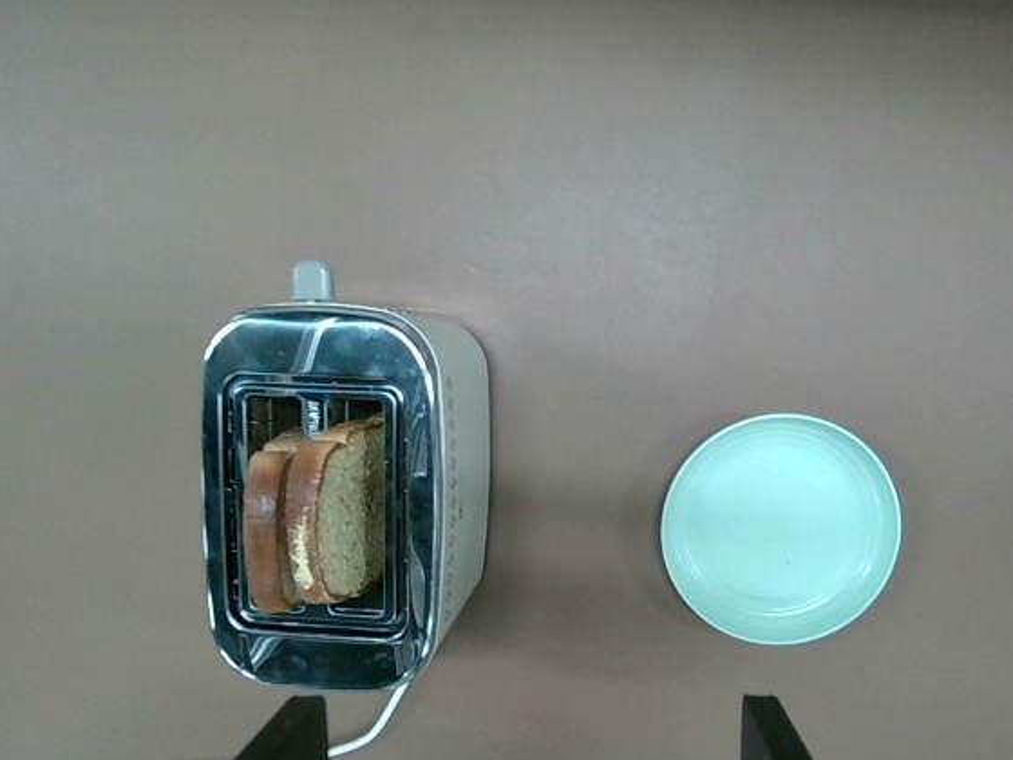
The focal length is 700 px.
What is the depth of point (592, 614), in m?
0.627
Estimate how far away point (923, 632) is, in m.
0.611
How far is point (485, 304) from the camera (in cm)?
59.4
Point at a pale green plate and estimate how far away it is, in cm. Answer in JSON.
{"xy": [782, 531], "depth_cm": 60.0}
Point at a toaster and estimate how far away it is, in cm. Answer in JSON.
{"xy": [458, 487], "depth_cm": 48.2}
